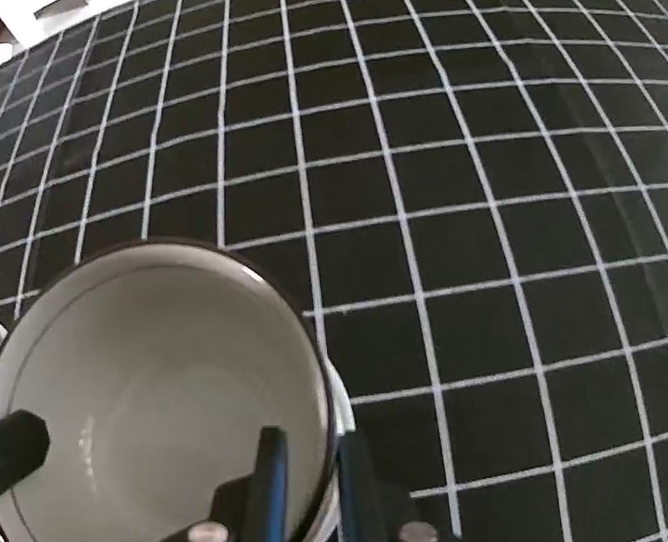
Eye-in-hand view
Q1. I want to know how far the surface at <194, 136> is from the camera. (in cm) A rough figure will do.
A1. About 31 cm

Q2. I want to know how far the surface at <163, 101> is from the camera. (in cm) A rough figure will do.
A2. About 33 cm

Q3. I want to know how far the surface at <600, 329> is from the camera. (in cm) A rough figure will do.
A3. About 21 cm

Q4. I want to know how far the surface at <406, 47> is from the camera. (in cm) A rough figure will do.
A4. About 32 cm

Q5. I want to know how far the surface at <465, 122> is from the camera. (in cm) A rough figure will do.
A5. About 28 cm

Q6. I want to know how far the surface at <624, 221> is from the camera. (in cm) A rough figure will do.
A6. About 24 cm

